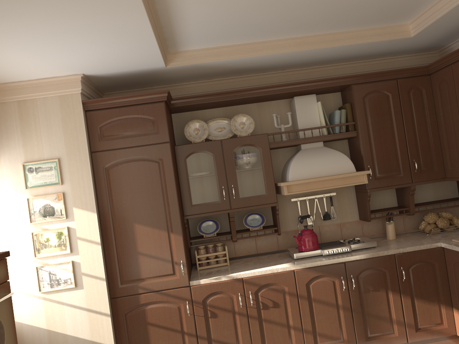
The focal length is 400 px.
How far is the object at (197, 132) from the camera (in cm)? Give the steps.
Edge pixels: (184, 131), (208, 131)
Physical size ≈ 21.4 cm
Size in pixels = 208 − 184 = 24 px
Distance from the camera = focal length × physical size / size in pixels = 400 × 21.4 / 24 = 356.7 cm
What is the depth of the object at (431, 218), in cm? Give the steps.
Edge pixels: (423, 217), (438, 217)
Physical size ≈ 13.6 cm
Size in pixels = 438 − 423 = 15 px
Distance from the camera = focal length × physical size / size in pixels = 400 × 13.6 / 15 = 362.7 cm
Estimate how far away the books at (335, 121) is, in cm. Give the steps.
Edge pixels: (334, 110), (334, 133)
Physical size ≈ 20.4 cm
Size in pixels = 133 − 110 = 23 px
Distance from the camera = focal length × physical size / size in pixels = 400 × 20.4 / 23 = 354.8 cm
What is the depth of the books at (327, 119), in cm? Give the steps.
Edge pixels: (323, 106), (330, 134)
Physical size ≈ 26.0 cm
Size in pixels = √((330 − 323)² + (134 − 106)²) = 29 px
Distance from the camera = focal length × physical size / size in pixels = 400 × 26.0 / 29 = 358.6 cm
